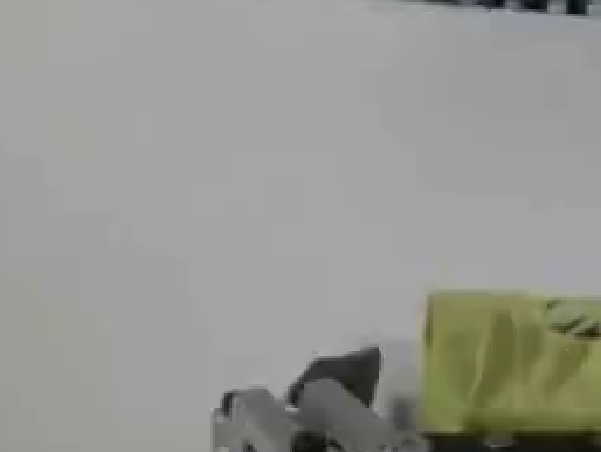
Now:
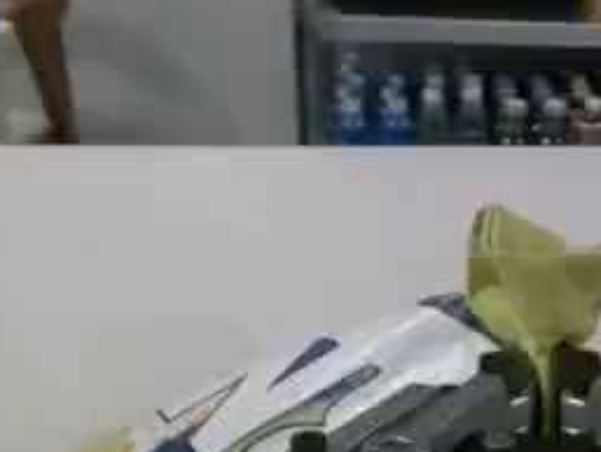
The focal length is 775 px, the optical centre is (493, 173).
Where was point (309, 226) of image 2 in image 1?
[491, 68]
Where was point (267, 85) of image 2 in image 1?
out of view
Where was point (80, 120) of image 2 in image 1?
hidden
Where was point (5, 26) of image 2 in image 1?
out of view
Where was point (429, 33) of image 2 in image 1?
out of view
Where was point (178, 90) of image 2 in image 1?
out of view
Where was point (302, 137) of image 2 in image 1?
hidden
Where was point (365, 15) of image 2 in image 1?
out of view
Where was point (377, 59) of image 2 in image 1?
out of view
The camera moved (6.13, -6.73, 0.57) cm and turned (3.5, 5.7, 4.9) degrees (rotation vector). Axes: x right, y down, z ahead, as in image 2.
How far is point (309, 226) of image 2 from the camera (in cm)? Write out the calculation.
Match in image 1: (491, 68)
Lens distortion: small
Without the rotation = (491, 68) rotated by (-3.5, -5.7, -4.9) degrees = (407, 119)
Shift in y = 119 − 226 = -107 px
Pixels from centre = 119 − 173 = -54 px
Depth = (focal length × move down − pixels from centre × move ahead) ÷ shift = (775 × (-6.73) − (-54) × 0.57) ÷ (-107) = (-5215.75 − (-30.78)) ÷ (-107) = -5184.97 ÷ (-107) = 48.5 cm
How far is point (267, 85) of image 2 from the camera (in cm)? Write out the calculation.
Match in image 1: out of view, so can't triangulate
Depth by eye ≈ 188.6 cm
